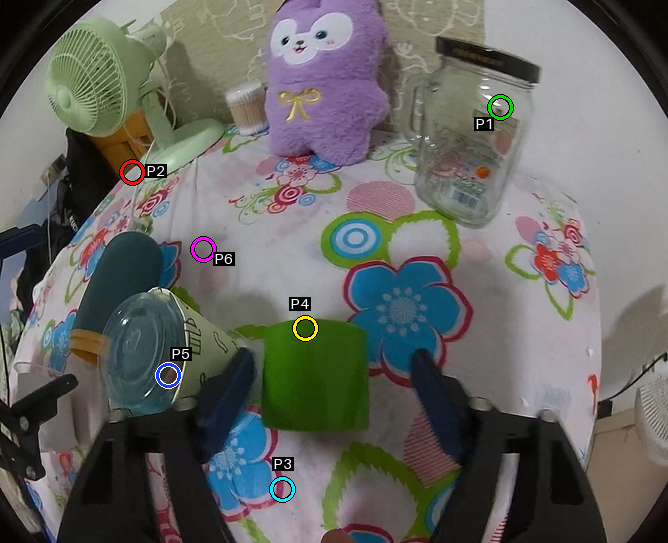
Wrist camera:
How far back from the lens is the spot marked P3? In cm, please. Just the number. 11
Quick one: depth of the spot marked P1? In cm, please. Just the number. 10
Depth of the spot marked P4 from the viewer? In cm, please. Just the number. 11
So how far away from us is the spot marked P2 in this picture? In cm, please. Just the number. 35
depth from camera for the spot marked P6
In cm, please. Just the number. 21
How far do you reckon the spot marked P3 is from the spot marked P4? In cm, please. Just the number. 10
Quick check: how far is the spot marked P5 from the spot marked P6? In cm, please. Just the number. 15
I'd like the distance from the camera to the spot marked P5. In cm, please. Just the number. 8
